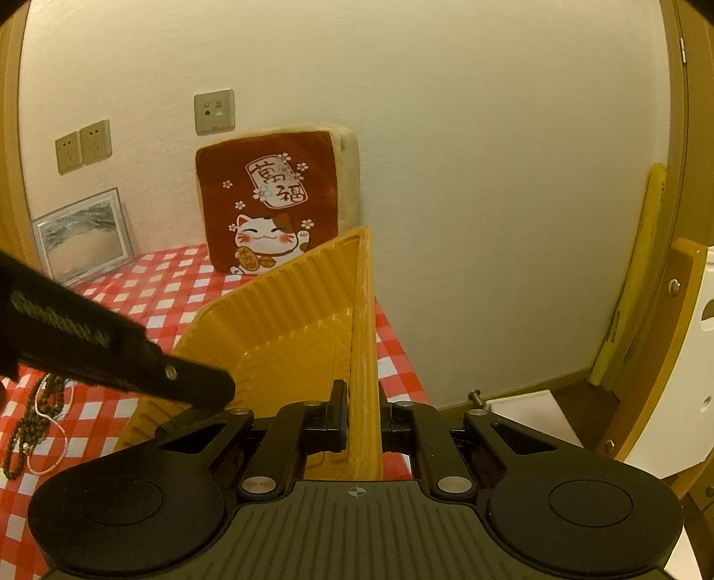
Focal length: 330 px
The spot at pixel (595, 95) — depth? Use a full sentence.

Looking through the camera, the spot at pixel (595, 95) is about 65.6cm away.

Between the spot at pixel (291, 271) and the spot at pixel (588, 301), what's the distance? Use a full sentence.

Between the spot at pixel (291, 271) and the spot at pixel (588, 301), the distance is 123.1cm.

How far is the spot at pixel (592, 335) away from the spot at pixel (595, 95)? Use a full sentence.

As the crow flies, the spot at pixel (592, 335) to the spot at pixel (595, 95) is 98.2cm.

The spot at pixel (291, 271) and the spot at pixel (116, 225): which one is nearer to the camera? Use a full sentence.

Of the spot at pixel (116, 225) and the spot at pixel (291, 271), the one nearer the lens is the spot at pixel (291, 271).

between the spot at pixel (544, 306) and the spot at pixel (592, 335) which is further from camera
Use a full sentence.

Measured from the camera, the farther of the spot at pixel (544, 306) and the spot at pixel (592, 335) is the spot at pixel (592, 335).

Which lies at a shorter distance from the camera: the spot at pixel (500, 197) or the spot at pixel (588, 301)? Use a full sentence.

Of the spot at pixel (500, 197) and the spot at pixel (588, 301), the shallower in depth is the spot at pixel (500, 197).

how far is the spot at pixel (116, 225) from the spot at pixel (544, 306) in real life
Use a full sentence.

From the spot at pixel (544, 306) to the spot at pixel (116, 225) it is 125.9cm.

